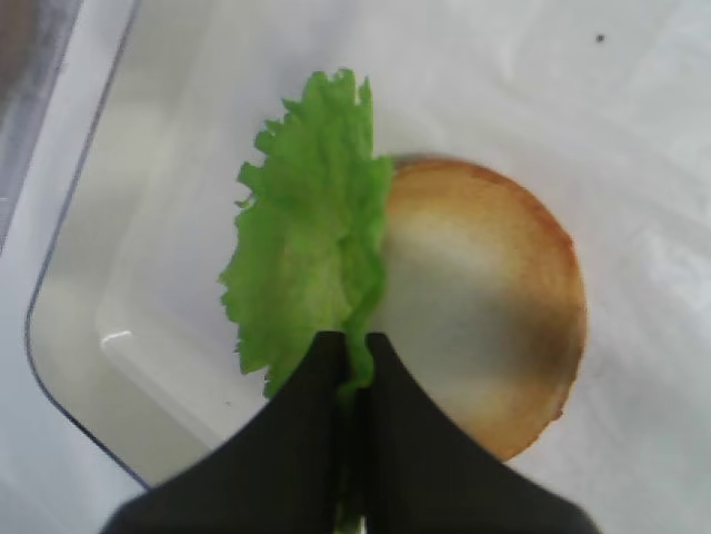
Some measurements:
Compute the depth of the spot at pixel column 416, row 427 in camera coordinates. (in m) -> Maybe 0.079 meters.
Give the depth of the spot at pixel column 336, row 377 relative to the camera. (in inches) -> I'd say 3.9 inches.
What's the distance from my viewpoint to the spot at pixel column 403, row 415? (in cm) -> I'd say 8.3 centimeters.
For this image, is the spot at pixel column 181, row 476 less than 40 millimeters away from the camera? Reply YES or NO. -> NO
